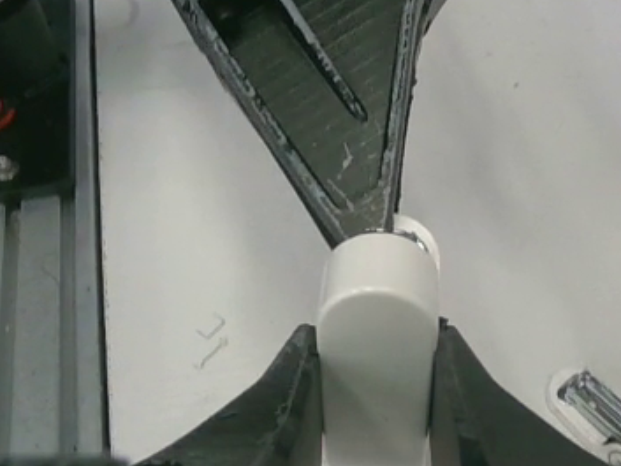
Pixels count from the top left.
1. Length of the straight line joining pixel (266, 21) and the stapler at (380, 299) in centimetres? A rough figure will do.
about 10 cm
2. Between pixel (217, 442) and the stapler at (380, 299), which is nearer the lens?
pixel (217, 442)
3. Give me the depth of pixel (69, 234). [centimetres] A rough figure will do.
about 39 cm
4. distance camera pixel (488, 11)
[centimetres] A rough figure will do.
about 51 cm
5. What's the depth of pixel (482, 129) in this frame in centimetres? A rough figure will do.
about 43 cm
